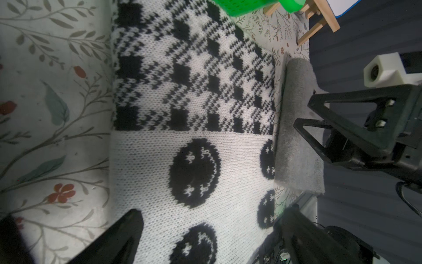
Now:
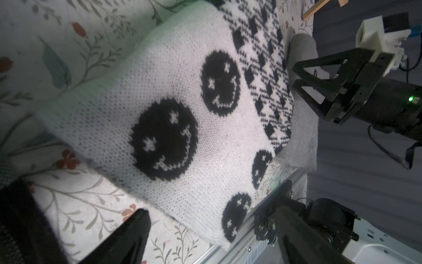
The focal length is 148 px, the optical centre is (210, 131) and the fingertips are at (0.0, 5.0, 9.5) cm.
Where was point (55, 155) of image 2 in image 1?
[47, 189]
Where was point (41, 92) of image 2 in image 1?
[40, 129]
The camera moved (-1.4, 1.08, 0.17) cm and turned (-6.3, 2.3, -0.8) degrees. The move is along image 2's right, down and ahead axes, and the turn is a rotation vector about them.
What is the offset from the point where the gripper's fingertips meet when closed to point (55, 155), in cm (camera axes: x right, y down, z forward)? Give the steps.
Match in image 1: (47, 189)
Lens distortion: small
Without the rotation = (47, 189) rotated by (6.3, -2.3, 0.8) degrees = (39, 171)
Parallax in x = 39 − 55 = -16 px
Pixels from centre = 39 − 210 = -171 px
Depth = (focal length × move right − pixels from centre × move ahead) / parallax = (148 × (-1.4) − (-171) × 0.17) / (-16) = (-207.2 − (-29.07)) / (-16) = -178.13 / (-16) = 11.1 cm
Right of the camera = (x − centre x) × depth / focal length = (55 − 210) × 11.1 / 148 = -11.6 cm
Down from the camera = (y − centre y) × depth / focal length = (155 − 131) × 11.1 / 148 = 1.8 cm
Offset = (right, down, depth) − fingertips = (-11.6, 1.8, 11.1) − (0.0, 5.0, 9.5) = (-11.6, -3.2, 1.6) cm
Between the fingers? no
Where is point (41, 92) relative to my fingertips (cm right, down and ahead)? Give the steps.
Match in image 1: (40, 129)
Lens distortion: small, but non-square pixels can throw off triangulation
Depth ≈ 10.3 cm
Right of the camera ≈ -11.8 cm
Down from the camera ≈ -2.5 cm
Offset = (right, down, depth) − fingertips = (-11.8, -2.5, 10.3) − (0.0, 5.0, 9.5) = (-11.8, -7.5, 0.8) cm
Between the fingers? no
